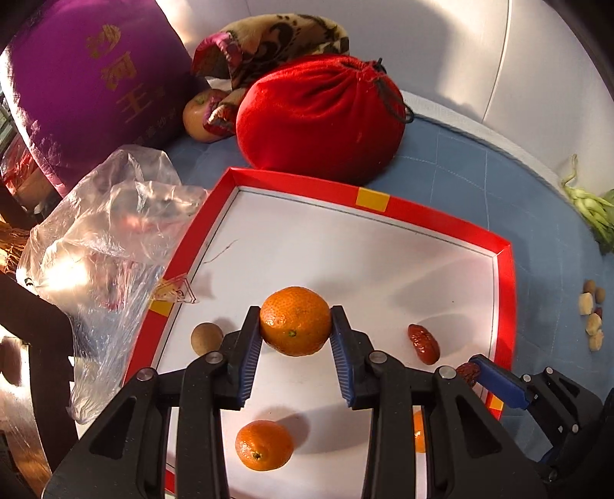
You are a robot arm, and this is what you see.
the point at (128, 159) camera range:
20.2 cm.
the point at (401, 159) camera range:
22.1 cm.
the point at (446, 106) camera range:
24.9 cm.
the point at (416, 170) camera range:
21.3 cm.
the point at (189, 83) camera range:
25.2 cm.
the point at (288, 324) camera range:
9.8 cm.
